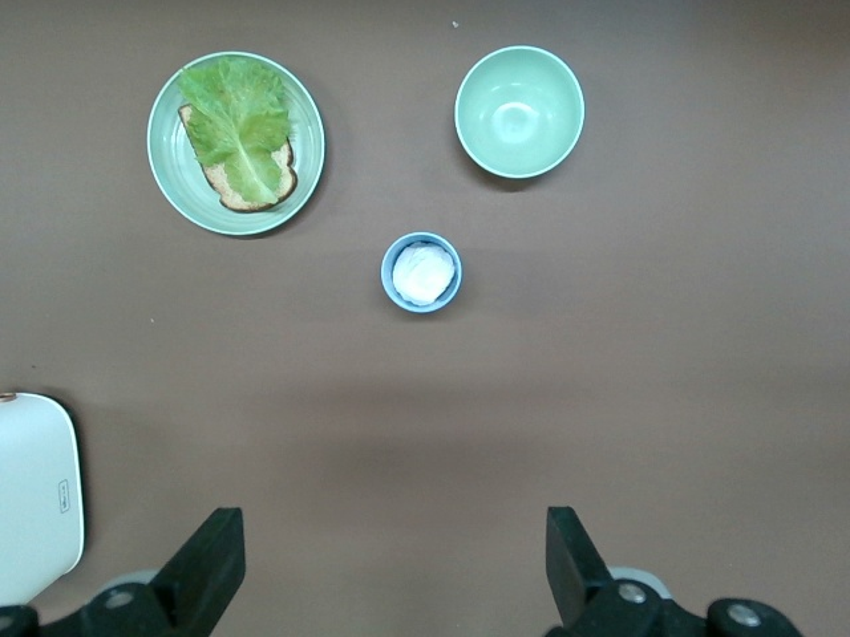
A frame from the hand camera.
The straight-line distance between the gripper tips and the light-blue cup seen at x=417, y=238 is 410 mm.
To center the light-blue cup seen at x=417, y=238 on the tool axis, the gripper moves 3 mm left and 119 mm up.
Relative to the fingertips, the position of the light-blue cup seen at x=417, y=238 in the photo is higher.
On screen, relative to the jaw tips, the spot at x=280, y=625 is lower.
